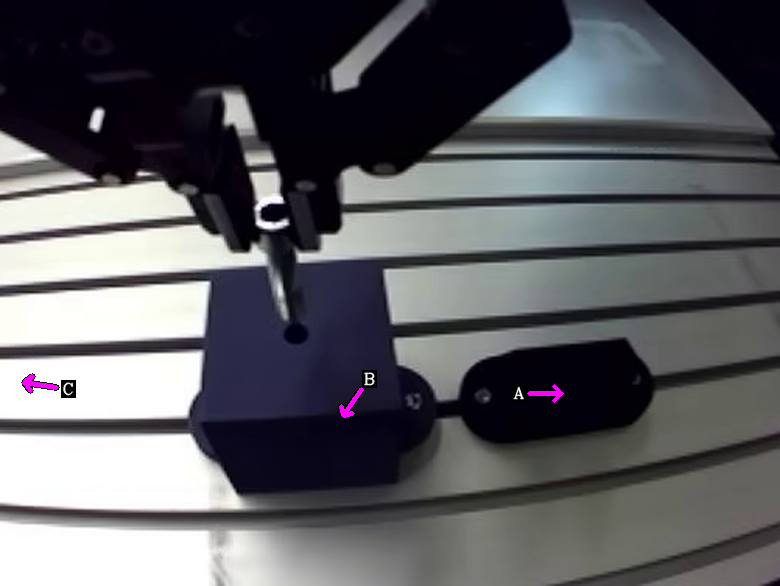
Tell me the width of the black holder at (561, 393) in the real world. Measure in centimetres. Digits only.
4.5

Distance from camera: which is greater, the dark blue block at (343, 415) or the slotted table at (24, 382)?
slotted table

